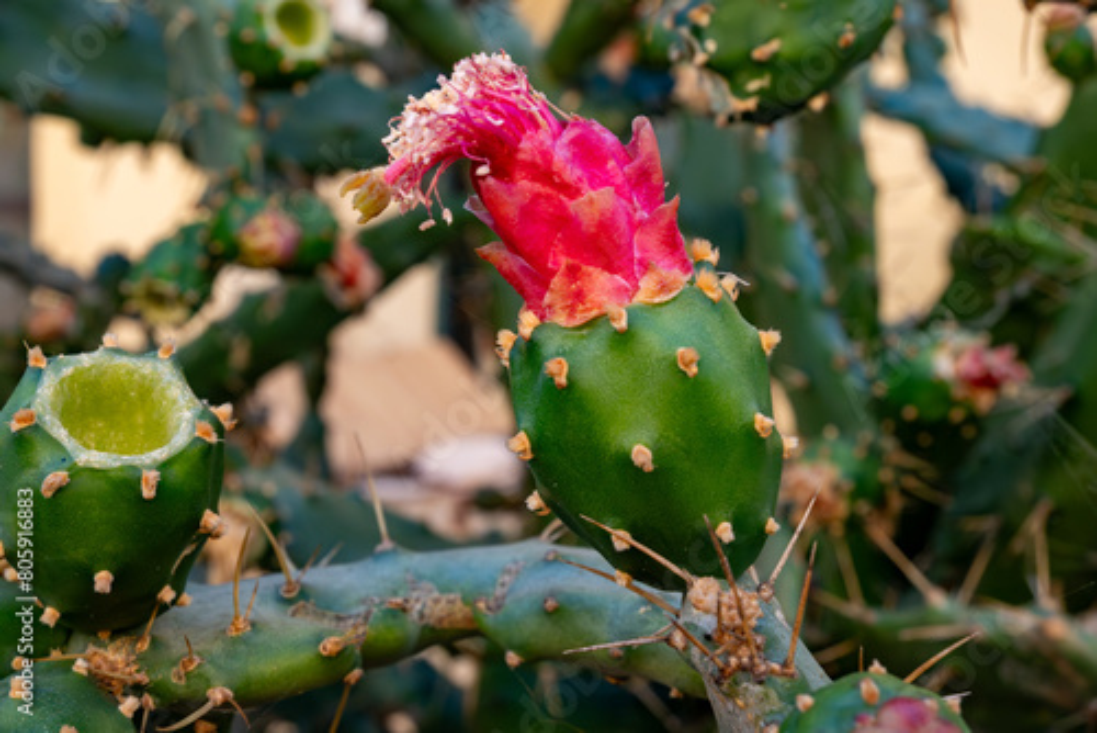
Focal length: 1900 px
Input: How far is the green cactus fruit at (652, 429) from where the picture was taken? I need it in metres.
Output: about 0.246 m
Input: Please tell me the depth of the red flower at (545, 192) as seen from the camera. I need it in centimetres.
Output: about 25.5 cm
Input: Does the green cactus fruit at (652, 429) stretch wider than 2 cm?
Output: yes
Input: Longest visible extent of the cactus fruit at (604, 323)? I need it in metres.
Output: about 0.077 m
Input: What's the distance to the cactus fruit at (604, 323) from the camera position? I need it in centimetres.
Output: about 24.8 cm
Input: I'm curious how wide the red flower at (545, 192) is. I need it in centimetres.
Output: about 2.8 cm
